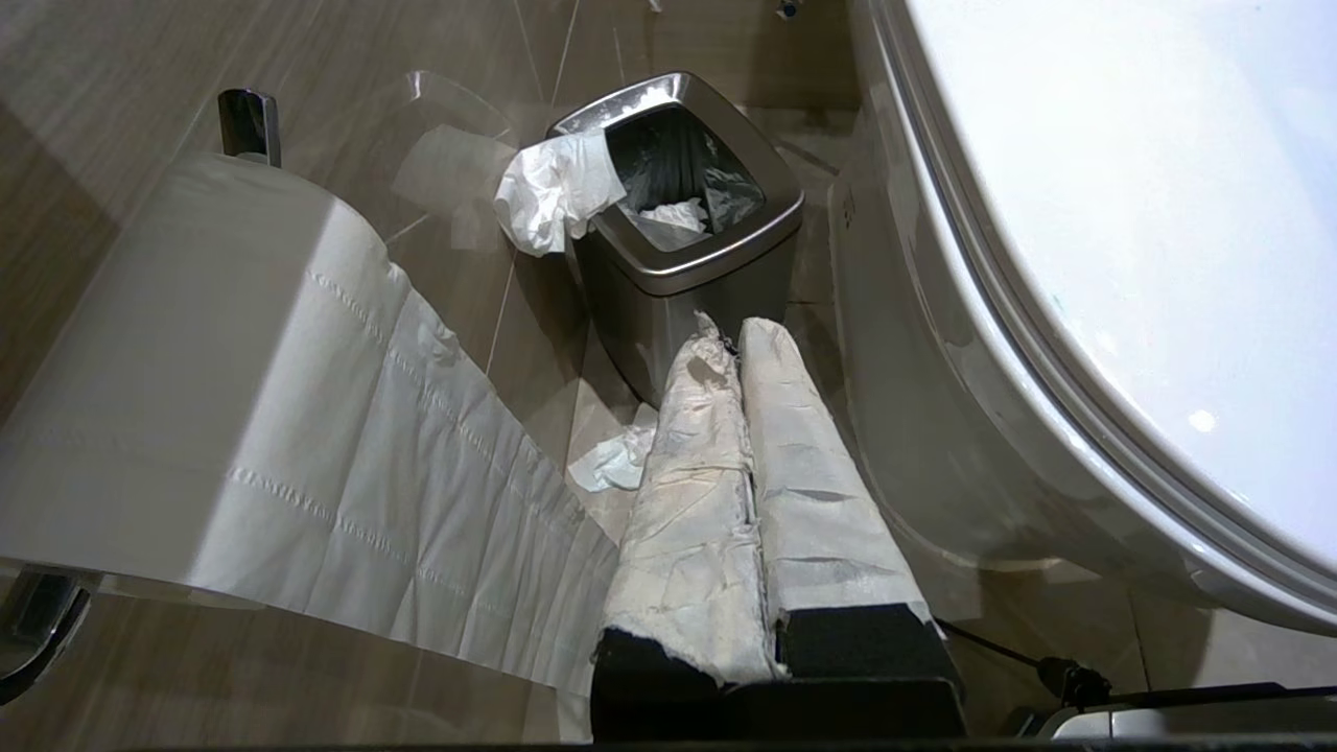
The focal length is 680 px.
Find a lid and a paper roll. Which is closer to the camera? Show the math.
Lid: at (1140, 113), depth ≈ 38.8 cm
Paper roll: at (272, 452), depth ≈ 15.2 cm
Compare the depths: 15.2 < 38.8
Closer: paper roll
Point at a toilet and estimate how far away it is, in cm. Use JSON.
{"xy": [1083, 191], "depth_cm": 36.7}
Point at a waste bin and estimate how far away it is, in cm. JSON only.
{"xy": [661, 269], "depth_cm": 56.7}
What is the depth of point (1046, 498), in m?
0.400
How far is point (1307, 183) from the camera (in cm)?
35.7
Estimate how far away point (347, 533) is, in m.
0.181
